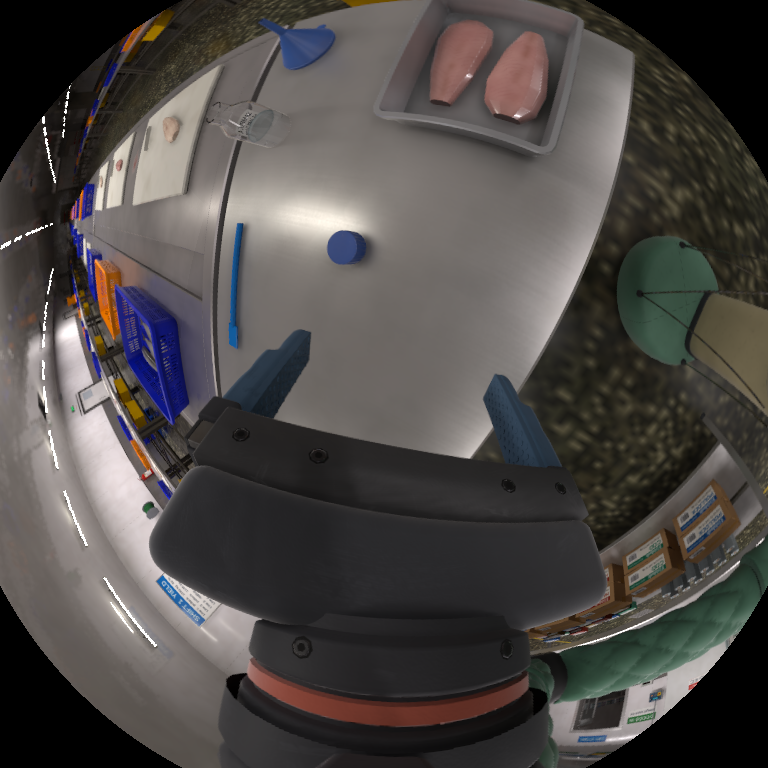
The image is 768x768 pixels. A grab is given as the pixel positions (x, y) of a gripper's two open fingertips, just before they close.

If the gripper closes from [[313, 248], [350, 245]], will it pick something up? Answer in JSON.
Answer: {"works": false, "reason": "finger_hits_object"}

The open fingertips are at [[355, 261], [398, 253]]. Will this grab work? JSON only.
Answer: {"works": false, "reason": "finger_hits_object"}

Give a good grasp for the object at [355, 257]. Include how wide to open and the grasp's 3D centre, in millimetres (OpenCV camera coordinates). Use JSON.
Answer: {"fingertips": [[348, 271], [352, 224]], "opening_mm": 68, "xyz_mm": [-46, -185, 322]}

